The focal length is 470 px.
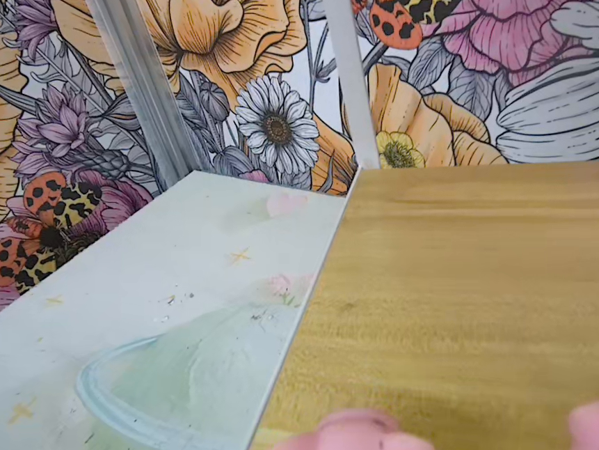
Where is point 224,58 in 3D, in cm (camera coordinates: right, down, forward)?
(-8.5, -18.3, 58.1)

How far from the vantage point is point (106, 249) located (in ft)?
1.876

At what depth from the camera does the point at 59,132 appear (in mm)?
603

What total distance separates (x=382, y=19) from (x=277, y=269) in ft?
0.786

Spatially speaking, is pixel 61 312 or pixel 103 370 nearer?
pixel 103 370

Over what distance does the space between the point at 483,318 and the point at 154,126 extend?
619mm

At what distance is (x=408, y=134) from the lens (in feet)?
1.564

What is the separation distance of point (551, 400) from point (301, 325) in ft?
0.265

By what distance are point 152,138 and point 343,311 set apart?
0.590 meters

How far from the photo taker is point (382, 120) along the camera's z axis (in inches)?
19.23

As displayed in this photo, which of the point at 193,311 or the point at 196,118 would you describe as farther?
the point at 196,118

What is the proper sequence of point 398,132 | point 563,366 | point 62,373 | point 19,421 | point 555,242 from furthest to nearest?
point 398,132 > point 62,373 > point 19,421 > point 555,242 > point 563,366

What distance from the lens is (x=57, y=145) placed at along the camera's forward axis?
0.603 m

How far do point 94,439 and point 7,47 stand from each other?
408 millimetres

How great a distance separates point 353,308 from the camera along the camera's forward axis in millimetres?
161

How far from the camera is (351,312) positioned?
0.160m

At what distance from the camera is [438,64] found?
1.365 feet

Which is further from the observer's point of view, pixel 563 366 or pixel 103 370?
pixel 103 370

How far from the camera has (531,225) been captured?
172 mm

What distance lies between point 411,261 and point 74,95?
22.01 inches

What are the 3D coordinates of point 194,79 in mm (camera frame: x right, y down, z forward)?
(-131, -174, 634)

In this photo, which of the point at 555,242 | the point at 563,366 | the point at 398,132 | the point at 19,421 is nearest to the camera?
the point at 563,366

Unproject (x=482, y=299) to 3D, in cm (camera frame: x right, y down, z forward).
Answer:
(6.1, 2.4, 14.9)
